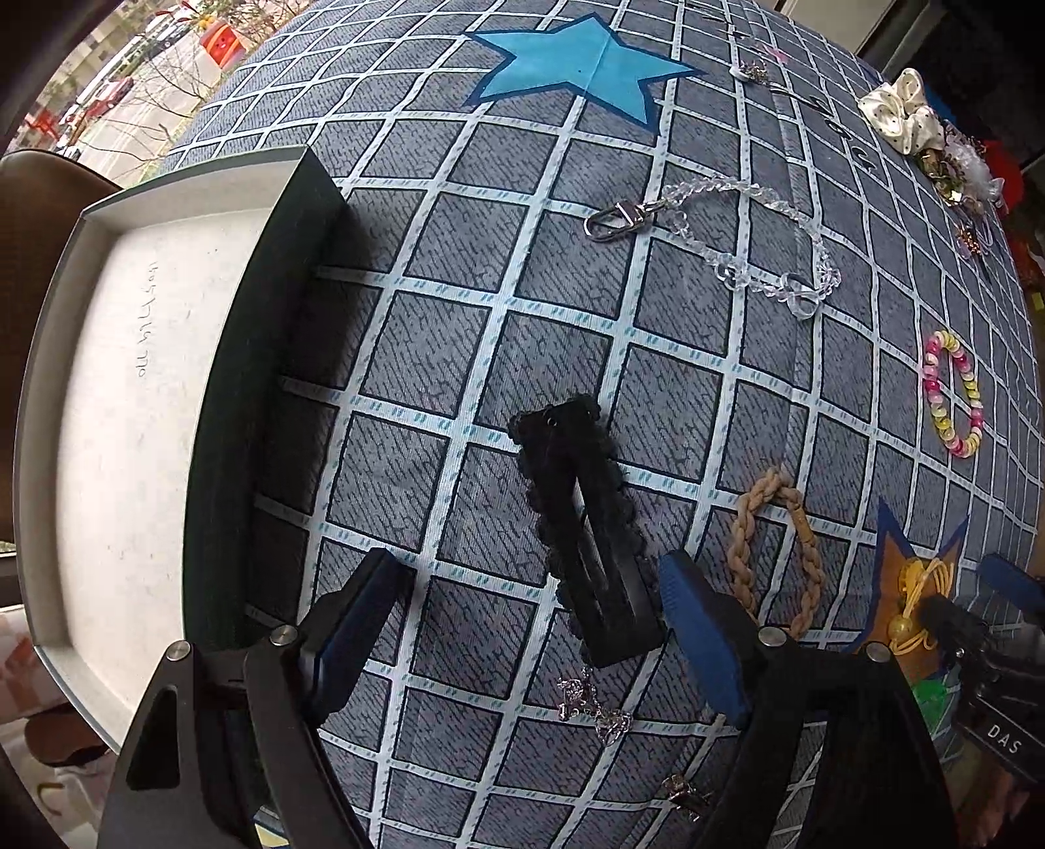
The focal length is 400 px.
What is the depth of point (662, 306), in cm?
12.4
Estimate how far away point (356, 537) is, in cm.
11.9
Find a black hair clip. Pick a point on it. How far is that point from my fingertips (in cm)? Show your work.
Where the fingertips would meet: pixel (526, 551), depth ≈ 13.1 cm
Black hair clip: pixel (596, 561), depth ≈ 11.5 cm
Ahead = object depth − fingertip depth = 11.5 − 13.1 = -1.6 cm
Right of the fingertips ≈ 2.1 cm
Down from the fingertips ≈ -0.1 cm
Distance = √(ahead² + right² + down²) = √((-1.6)² + 2.1² + (-0.1)²) = 2.6 cm
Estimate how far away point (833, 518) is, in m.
0.120
